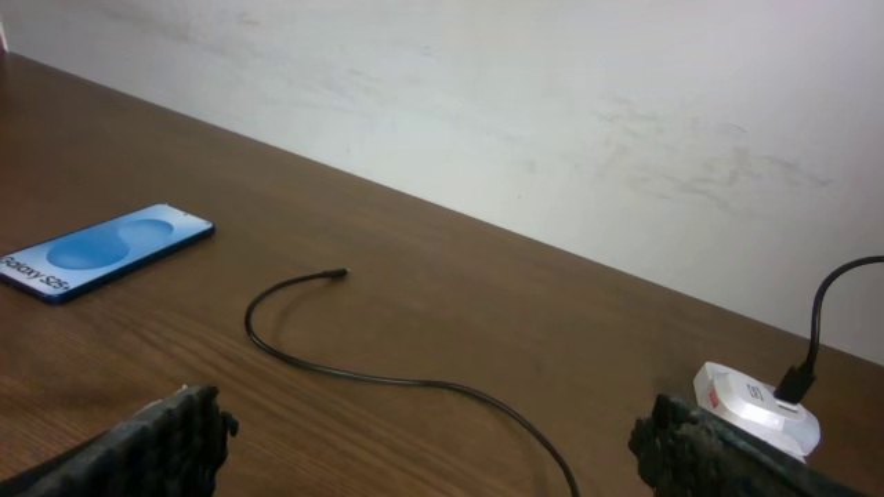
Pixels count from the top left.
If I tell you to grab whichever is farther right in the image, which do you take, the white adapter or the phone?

The white adapter

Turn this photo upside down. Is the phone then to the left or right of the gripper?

Right

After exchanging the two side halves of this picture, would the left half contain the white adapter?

Yes

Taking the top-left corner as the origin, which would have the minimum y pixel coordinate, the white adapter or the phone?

The phone

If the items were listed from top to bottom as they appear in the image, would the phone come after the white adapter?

No

